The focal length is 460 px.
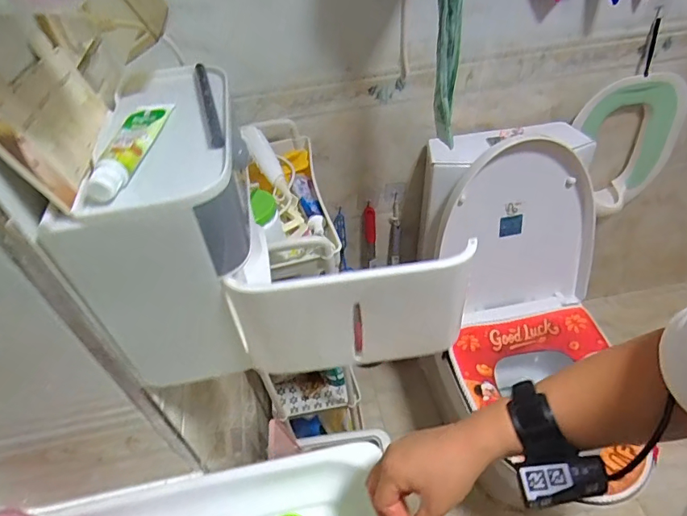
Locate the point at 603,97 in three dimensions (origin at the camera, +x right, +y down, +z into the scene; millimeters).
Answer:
(582, -358, 1023)

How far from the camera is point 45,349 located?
37.9cm

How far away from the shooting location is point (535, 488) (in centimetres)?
37.4

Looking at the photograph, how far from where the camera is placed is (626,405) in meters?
0.396

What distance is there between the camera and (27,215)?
0.285 metres

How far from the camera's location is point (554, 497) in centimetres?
37.3

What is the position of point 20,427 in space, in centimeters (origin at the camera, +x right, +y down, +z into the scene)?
(-29.4, 15.5, 41.6)

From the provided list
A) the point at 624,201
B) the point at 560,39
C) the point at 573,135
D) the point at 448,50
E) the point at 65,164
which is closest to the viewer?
the point at 65,164

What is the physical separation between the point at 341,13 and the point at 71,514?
3.000 feet

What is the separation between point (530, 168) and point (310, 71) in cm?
48.2

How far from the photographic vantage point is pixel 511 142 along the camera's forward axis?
880 millimetres

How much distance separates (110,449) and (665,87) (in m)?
1.245

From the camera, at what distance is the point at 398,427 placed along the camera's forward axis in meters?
1.394

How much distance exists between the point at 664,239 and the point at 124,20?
1651 millimetres

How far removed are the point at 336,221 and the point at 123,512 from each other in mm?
779

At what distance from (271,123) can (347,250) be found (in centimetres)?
44.2

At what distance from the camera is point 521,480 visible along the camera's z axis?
0.384 metres

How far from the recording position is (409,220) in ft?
3.972

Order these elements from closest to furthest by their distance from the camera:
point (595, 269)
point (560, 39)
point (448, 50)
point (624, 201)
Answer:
point (448, 50)
point (560, 39)
point (624, 201)
point (595, 269)

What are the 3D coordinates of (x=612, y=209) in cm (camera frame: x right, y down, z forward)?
(72.2, -13.1, 122.6)

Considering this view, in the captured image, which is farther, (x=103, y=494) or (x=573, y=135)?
(x=573, y=135)

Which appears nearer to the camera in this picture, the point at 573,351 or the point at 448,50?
the point at 448,50
